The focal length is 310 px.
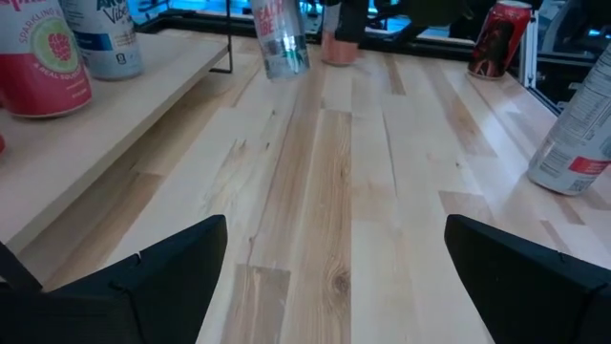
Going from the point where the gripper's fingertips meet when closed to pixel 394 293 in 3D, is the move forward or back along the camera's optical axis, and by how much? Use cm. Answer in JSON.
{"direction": "forward", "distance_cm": 10.5}

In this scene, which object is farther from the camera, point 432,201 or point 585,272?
point 432,201

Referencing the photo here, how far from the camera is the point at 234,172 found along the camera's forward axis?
30.2 cm

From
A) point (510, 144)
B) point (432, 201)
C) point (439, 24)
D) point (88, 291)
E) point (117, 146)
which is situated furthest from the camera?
point (510, 144)

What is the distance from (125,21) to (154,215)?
21.2cm

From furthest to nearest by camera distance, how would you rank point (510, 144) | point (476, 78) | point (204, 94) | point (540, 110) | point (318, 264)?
point (476, 78), point (540, 110), point (204, 94), point (510, 144), point (318, 264)

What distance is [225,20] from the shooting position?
0.67 meters

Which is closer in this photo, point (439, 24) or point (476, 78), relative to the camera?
point (439, 24)

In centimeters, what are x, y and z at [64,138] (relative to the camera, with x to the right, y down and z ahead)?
(-19.9, -3.0, 25.0)

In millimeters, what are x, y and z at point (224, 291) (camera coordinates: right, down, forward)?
(-56, 77, 205)

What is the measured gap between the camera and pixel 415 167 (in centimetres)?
33.0

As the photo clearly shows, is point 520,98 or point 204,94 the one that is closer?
point 204,94

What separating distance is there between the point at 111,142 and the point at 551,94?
0.80 meters

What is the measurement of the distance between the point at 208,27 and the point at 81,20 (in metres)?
0.39

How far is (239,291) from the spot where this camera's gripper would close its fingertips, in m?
0.13

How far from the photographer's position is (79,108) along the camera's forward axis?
0.29 meters

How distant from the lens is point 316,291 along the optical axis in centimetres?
21.0

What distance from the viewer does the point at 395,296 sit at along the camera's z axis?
21.3 cm

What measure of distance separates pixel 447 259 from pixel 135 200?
0.857ft

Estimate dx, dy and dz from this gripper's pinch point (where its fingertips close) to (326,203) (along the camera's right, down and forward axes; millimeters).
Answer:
(6, 6, 169)

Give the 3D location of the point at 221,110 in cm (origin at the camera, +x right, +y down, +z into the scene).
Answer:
(-11.2, -8.3, 39.7)

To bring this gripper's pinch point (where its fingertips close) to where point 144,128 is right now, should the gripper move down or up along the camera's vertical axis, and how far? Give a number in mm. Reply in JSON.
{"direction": "up", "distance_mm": 62}

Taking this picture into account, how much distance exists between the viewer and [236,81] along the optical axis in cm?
47.0

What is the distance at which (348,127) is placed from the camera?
1.263ft

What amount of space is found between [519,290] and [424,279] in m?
0.16

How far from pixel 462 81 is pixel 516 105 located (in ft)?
0.32

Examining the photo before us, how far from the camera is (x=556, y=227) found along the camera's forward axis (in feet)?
0.91
